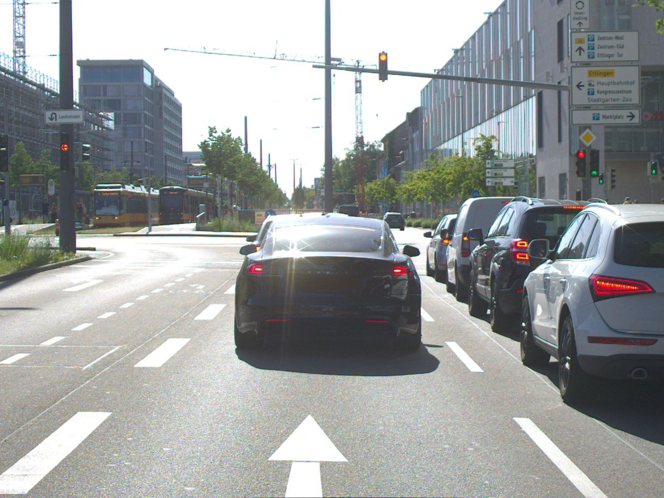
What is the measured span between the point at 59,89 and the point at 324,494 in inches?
1400

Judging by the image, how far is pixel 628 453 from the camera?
913 centimetres

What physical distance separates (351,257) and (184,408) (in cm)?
411

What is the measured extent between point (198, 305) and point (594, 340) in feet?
38.0

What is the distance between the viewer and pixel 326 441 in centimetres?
928

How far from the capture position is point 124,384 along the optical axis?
1213cm

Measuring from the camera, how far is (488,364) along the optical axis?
1417 cm

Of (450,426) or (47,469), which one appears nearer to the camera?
(47,469)

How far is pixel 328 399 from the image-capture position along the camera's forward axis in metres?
11.2

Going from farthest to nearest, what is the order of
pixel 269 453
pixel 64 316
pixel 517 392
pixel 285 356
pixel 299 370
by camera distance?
1. pixel 64 316
2. pixel 285 356
3. pixel 299 370
4. pixel 517 392
5. pixel 269 453

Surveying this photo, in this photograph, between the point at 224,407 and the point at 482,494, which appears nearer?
the point at 482,494

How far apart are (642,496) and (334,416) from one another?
10.5 feet

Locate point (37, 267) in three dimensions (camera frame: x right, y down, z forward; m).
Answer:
(-6.30, 0.40, 30.49)

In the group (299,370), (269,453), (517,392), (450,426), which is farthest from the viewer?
(299,370)

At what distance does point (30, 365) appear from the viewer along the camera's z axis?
1338 centimetres

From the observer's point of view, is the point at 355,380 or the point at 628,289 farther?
the point at 355,380

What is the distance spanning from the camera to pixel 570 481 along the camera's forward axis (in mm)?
8172

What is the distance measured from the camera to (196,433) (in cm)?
959

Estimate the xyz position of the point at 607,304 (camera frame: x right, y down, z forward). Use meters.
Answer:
(2.10, 0.42, 10.80)

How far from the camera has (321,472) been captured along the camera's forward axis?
817cm

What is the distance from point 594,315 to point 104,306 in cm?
1157

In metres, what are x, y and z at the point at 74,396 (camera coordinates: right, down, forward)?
(-2.04, 1.16, 11.33)

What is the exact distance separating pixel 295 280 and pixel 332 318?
0.56 m
